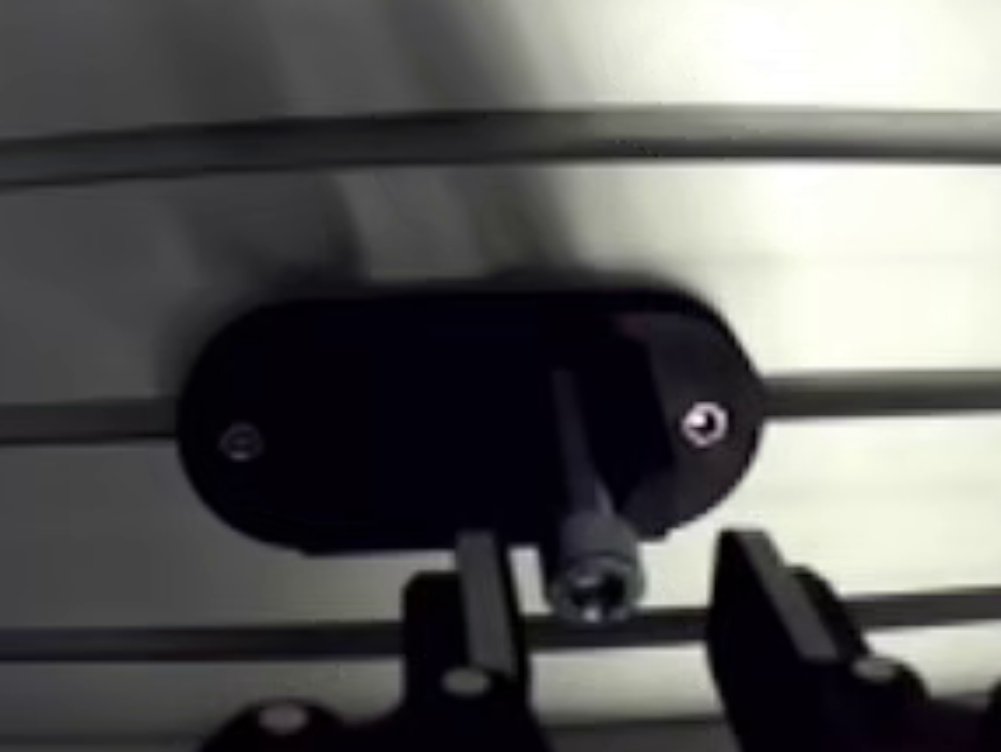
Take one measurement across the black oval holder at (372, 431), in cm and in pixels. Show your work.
Physical size ≈ 10.3 cm
Opposite edges: (176, 414), (761, 423)
Apparent size = √((761 - 176)² + (423 - 414)²) = 585 px
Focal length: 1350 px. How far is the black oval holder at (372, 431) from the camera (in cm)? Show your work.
Depth = focal length · physical size / apparent size = 1350 · 10.3 / 585 = 23.8 cm
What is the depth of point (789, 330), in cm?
23.6
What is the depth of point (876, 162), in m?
0.222
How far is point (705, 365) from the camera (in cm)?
23.1
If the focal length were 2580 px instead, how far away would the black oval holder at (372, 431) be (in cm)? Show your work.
Depth = focal length · physical size / apparent size = 2580 · 10.3 / 585 = 45.4 cm
